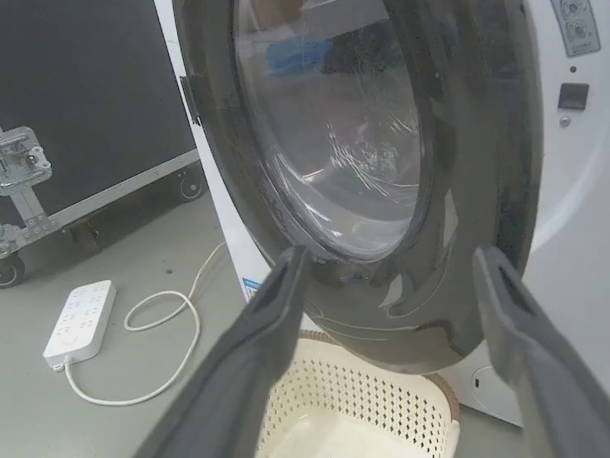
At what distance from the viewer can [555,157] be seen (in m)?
0.344

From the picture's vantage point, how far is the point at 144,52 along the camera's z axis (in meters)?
1.215

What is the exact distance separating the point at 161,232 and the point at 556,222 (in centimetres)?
119.2

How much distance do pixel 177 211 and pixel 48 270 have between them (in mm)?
396

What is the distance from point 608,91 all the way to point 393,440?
52.3 centimetres

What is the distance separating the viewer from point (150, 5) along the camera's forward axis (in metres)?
1.192

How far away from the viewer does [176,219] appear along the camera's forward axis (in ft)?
4.637

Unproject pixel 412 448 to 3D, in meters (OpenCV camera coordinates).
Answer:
(0.150, 0.313, 0.554)

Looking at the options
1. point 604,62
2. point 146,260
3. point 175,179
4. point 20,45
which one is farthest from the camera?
point 175,179

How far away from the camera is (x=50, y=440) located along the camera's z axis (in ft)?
2.407

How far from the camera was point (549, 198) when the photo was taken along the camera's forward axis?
0.363m

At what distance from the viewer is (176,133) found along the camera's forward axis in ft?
4.437

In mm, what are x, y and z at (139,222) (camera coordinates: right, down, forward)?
(-530, -19, 1436)

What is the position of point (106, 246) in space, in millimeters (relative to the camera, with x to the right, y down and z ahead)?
(-580, 54, 1323)

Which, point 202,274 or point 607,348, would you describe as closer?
point 607,348

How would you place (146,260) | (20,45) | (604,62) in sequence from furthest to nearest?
(146,260)
(20,45)
(604,62)

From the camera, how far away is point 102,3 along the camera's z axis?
110.3 centimetres

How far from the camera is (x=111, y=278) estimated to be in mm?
1152

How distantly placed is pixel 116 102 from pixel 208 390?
1.263 metres

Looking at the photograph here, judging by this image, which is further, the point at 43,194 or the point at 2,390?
the point at 43,194

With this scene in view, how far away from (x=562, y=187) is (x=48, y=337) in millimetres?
1055

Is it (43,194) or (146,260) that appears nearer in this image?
(43,194)

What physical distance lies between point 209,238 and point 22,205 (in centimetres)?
43.2
